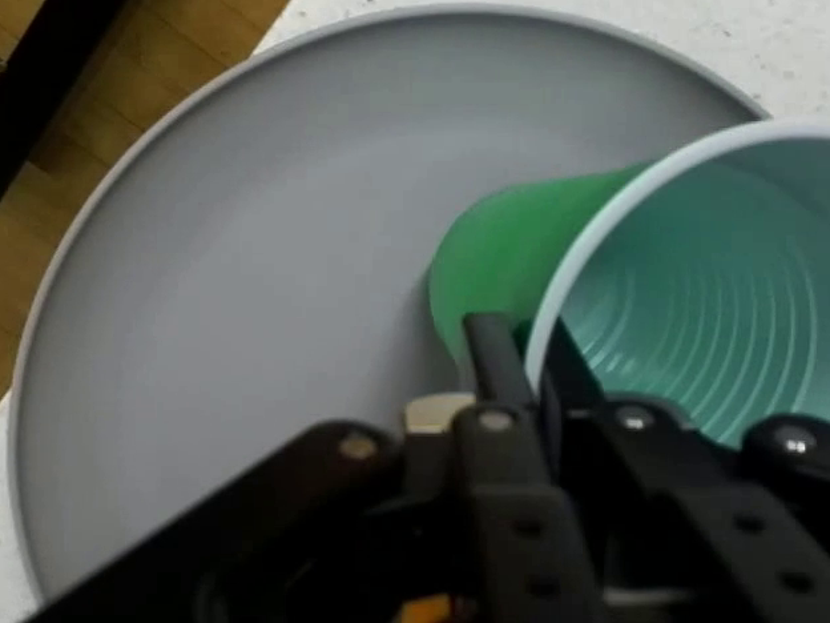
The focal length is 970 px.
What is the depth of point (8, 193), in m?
1.14
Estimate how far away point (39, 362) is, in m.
0.28
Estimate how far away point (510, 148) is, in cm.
28.5
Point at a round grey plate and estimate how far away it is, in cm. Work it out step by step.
Pixel: (229, 326)
Edges: (11, 445), (636, 37)
Size in the image = sqrt((636 - 11)**2 + (445 - 37)**2) = 746 px
True size ~ 21.1 cm
Depth = focal length * true size / size in the image = 970 * 21.1 / 746 = 27.4 cm
